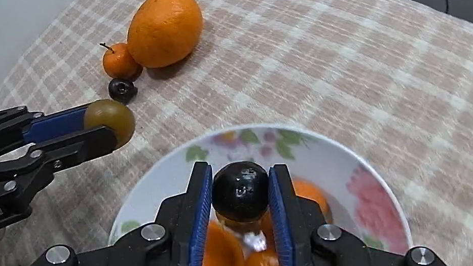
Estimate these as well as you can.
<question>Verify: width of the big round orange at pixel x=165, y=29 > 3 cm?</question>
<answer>Yes</answer>
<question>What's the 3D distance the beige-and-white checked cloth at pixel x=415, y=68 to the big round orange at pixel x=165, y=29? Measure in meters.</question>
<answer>0.202 m</answer>
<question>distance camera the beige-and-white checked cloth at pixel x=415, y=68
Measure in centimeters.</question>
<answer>21.3 cm</answer>
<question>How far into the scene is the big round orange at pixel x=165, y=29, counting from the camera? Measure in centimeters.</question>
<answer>24.5 cm</answer>
